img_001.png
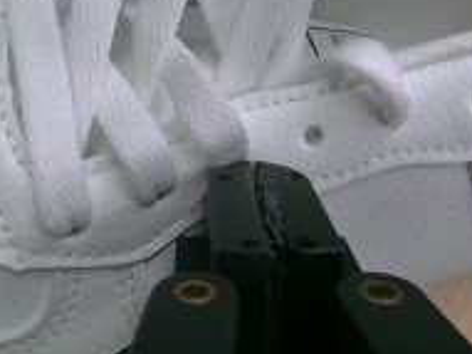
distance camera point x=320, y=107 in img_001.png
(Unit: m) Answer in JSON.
{"answer_m": 0.114}

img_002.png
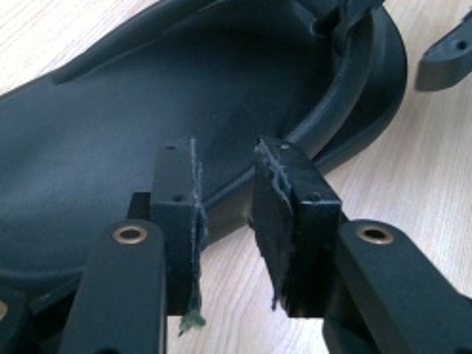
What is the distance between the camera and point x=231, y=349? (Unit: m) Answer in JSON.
{"answer_m": 0.176}

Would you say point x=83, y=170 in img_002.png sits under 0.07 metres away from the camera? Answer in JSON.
{"answer": false}

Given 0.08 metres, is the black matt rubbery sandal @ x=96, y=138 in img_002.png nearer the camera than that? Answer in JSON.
{"answer": false}

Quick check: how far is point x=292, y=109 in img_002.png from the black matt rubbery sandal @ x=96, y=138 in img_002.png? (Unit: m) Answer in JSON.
{"answer_m": 0.093}

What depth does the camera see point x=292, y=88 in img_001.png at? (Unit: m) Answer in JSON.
{"answer_m": 0.115}

